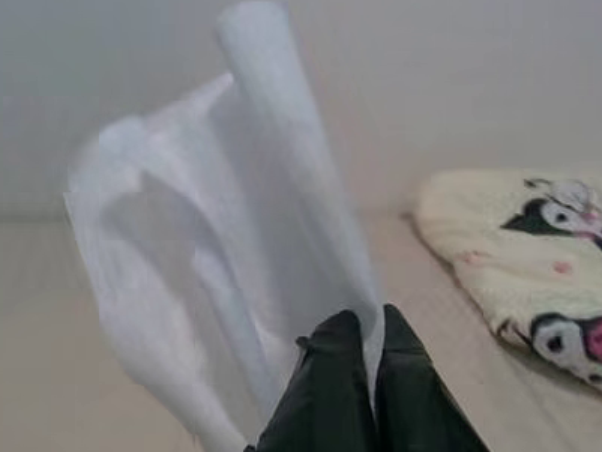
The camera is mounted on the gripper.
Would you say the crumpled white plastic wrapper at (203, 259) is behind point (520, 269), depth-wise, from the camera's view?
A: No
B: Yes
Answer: A
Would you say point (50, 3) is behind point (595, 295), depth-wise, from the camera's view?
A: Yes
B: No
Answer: A
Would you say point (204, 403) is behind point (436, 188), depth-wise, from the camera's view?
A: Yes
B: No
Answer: B
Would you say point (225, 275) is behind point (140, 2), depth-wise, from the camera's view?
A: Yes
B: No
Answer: B
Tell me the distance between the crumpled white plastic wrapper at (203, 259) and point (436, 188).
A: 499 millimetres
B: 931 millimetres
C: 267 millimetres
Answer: B
